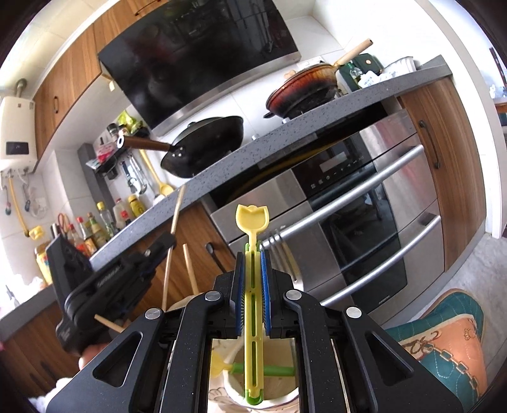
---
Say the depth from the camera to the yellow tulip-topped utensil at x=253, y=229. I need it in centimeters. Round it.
14
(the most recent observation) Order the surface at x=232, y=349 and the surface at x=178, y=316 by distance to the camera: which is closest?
surface at x=178, y=316
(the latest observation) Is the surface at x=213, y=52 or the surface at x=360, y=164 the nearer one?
surface at x=360, y=164
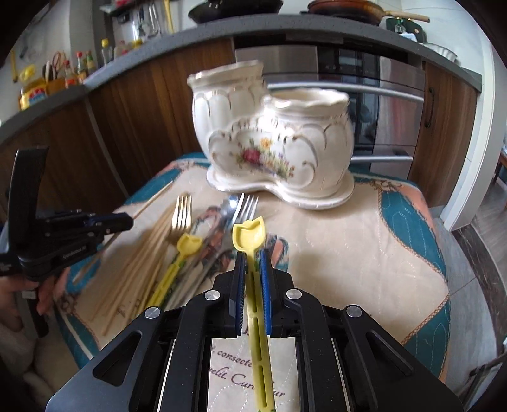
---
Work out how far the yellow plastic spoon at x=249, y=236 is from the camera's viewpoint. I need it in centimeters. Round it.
13
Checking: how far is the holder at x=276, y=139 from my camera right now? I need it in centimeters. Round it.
16
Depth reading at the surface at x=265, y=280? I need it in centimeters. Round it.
9
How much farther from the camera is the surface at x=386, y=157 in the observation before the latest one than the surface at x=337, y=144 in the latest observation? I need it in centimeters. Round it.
24
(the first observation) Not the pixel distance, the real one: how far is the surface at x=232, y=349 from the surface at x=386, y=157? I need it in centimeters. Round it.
49
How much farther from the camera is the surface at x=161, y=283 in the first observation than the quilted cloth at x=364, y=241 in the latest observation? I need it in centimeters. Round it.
28
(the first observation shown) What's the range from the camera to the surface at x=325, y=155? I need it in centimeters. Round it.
39
